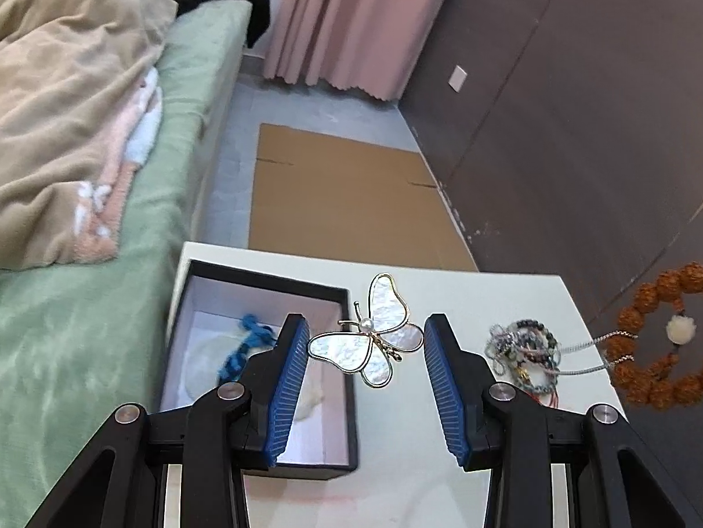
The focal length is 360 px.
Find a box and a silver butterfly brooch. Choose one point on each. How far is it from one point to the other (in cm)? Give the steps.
Box: pixel (217, 297), depth ≈ 22.5 cm
Silver butterfly brooch: pixel (385, 334), depth ≈ 12.6 cm
Gap in the image plane ≈ 10.7 cm
Depth gap = 22.5 - 12.6 = 9.9 cm
Distance = √(gap in the image plane² + depth gap²) = √(10.7² + 9.9²) = 14.6 cm
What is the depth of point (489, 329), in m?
0.33
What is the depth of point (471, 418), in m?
0.07
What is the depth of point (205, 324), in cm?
23.2
